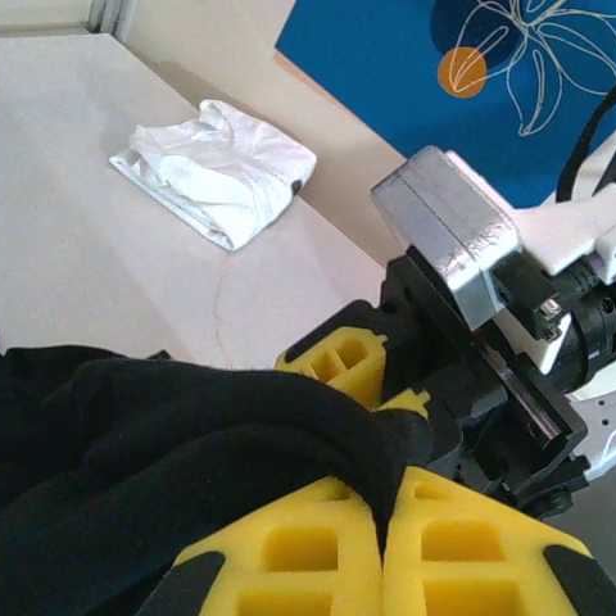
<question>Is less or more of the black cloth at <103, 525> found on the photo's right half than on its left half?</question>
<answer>Less.</answer>
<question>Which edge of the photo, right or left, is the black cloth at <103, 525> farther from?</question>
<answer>Right.</answer>
